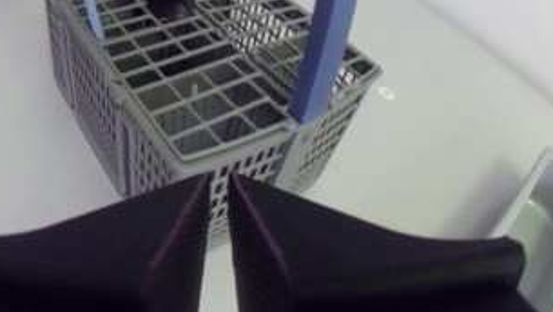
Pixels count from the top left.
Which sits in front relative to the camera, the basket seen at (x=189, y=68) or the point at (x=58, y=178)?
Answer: the basket seen at (x=189, y=68)
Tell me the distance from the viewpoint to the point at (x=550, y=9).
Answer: around 48.0 centimetres
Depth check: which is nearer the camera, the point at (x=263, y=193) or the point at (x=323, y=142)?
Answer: the point at (x=263, y=193)
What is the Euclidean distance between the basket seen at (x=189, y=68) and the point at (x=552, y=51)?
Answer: around 55.5 centimetres
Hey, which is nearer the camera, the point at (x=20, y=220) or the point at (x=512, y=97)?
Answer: the point at (x=20, y=220)
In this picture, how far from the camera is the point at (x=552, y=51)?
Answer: around 50.6 centimetres
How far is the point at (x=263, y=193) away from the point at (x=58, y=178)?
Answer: around 24.7 centimetres
